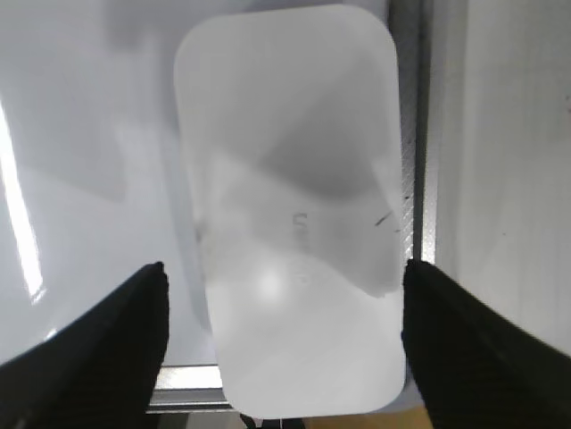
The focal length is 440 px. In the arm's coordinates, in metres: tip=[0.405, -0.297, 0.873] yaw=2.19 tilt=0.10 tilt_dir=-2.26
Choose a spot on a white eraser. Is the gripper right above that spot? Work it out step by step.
White eraser: pixel (290, 206)
Going straight down, the gripper lands at: (283, 273)
Gap right in the picture ~ 0.001 m
Gap up in the picture ~ 0.021 m
Picture right, in the arm's axes = (cos(yaw), sin(yaw)) = (cos(2.19), sin(2.19)) = (-0.580, 0.814)
Picture up, in the arm's axes = (-sin(yaw), cos(yaw)) = (-0.814, -0.580)
Move = gap right * picture right + gap up * picture up = 0.001 * (-0.580, 0.814) + 0.021 * (-0.814, -0.580) = (-0.018, -0.011) m
New position = tip + move = (0.405, -0.297) + (-0.018, -0.011) = (0.387, -0.308) m
Distance to move = sqrt((-0.018)**2 + (-0.011)**2) = 0.021 m
Lined up (within 0.02 m)? 0.021 >= 0.02, so no
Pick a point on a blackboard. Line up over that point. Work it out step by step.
Blackboard: pixel (80, 179)
Going straight down, the gripper lands at: (283, 273)
Gap right in the picture ~ -0.073 m
Gap up in the picture ~ 0.018 m
Picture right, in the arm's axes = (cos(yaw), sin(yaw)) = (cos(2.19), sin(2.19)) = (-0.580, 0.814)
Picture up, in the arm's axes = (-sin(yaw), cos(yaw)) = (-0.814, -0.580)
Move = gap right * picture right + gap up * picture up = -0.073 * (-0.580, 0.814) + 0.018 * (-0.814, -0.580) = (0.028, -0.070) m
New position = tip + move = (0.405, -0.297) + (0.028, -0.070) = (0.433, -0.367) m
Distance to move = sqrt(0.028**2 + (-0.070)**2) = 0.075 m
Lined up to begin with (within 0.02 m)? 0.075 >= 0.02, so no
